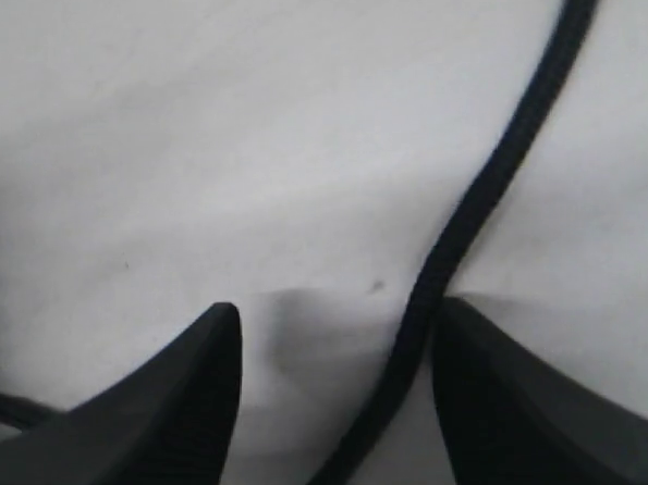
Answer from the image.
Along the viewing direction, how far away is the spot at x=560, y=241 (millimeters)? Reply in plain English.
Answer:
I'd say 119 mm.
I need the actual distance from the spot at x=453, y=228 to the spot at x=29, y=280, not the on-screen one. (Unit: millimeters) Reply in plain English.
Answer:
It's about 124 mm.
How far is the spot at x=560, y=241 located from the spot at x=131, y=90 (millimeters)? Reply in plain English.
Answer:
119 mm
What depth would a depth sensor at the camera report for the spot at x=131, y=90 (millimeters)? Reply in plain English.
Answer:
Around 151 mm.
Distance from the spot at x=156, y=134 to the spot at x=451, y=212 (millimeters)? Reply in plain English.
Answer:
Around 83 mm.
